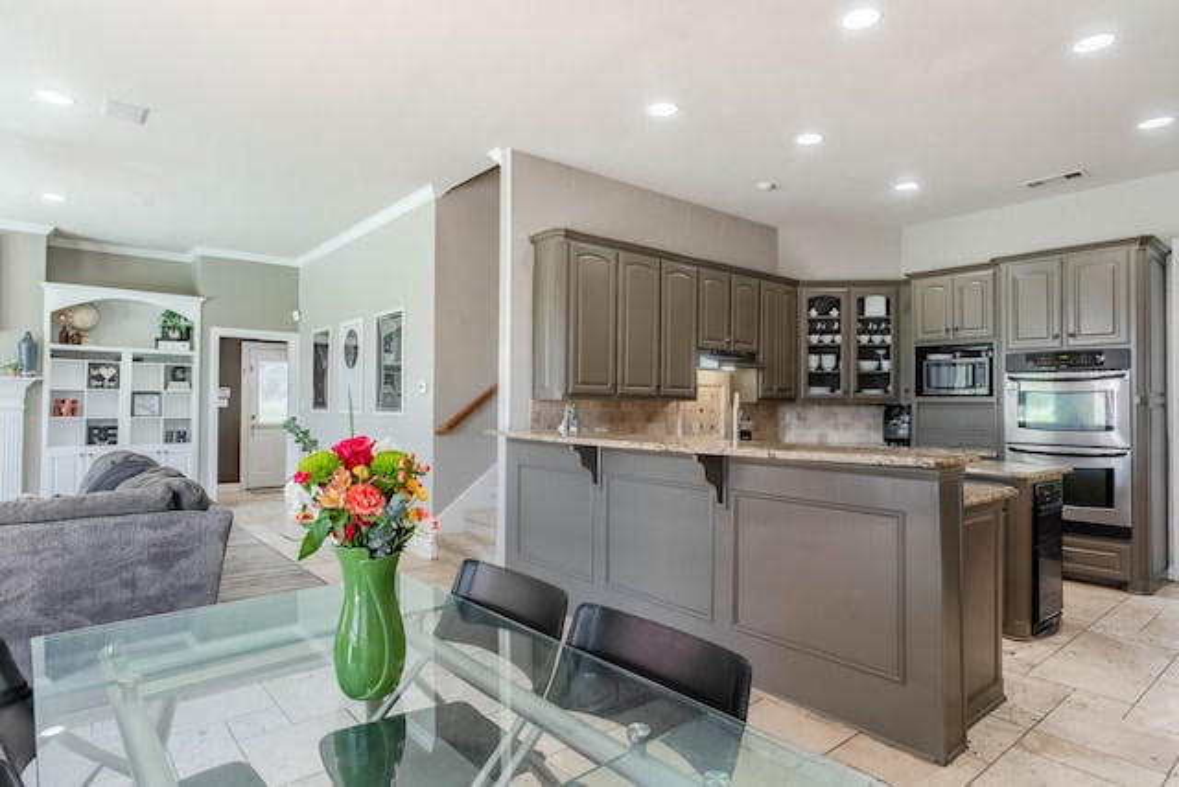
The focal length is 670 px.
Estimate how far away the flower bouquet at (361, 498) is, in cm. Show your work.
Edge pixels: (293, 515), (431, 515)
Actual size ~ 29.0 cm
Size in pixels = 431 - 293 = 138 px
Distance = focal length * actual size / size in pixels = 670 * 29.0 / 138 = 140.8 cm
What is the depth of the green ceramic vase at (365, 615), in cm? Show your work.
Edge pixels: (368, 550), (365, 703)
Actual size ~ 33.0 cm
Size in pixels = sqrt((368 - 365)**2 + (703 - 550)**2) = 153 px
Distance = focal length * actual size / size in pixels = 670 * 33.0 / 153 = 144.5 cm
